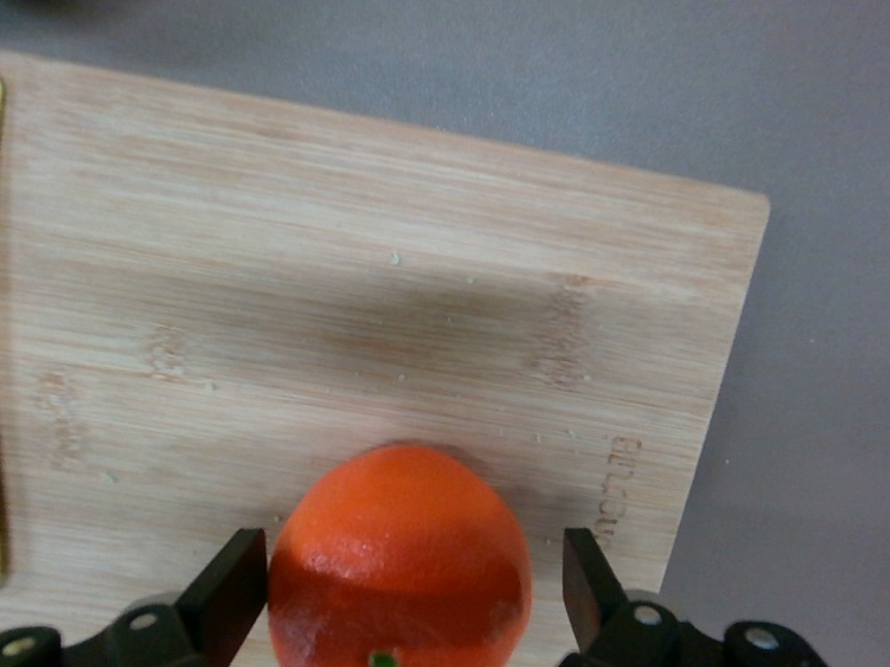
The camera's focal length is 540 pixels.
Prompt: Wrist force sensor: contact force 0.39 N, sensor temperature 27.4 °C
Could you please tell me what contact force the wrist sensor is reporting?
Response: The wrist sensor reports a contact force of 0.39 N.

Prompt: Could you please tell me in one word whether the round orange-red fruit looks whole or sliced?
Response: Whole

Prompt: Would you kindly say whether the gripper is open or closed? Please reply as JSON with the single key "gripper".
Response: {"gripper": "open"}

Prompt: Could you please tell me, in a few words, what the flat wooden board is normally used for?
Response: Cutting and preparing food

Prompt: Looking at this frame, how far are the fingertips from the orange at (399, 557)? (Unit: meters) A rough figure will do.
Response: About 0.03 m

